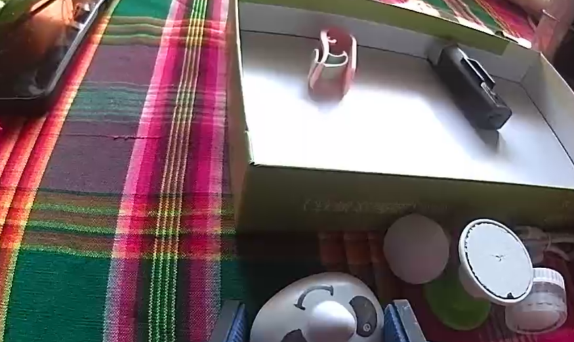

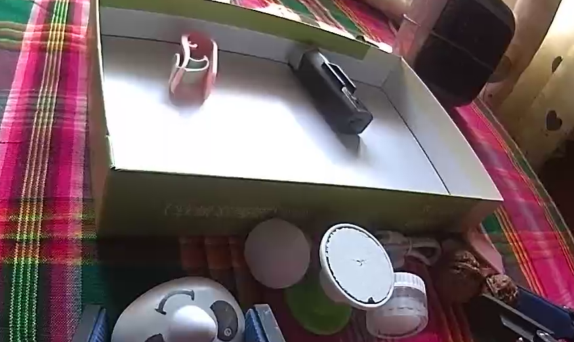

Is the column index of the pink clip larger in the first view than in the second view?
Yes.

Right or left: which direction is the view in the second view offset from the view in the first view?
Right.

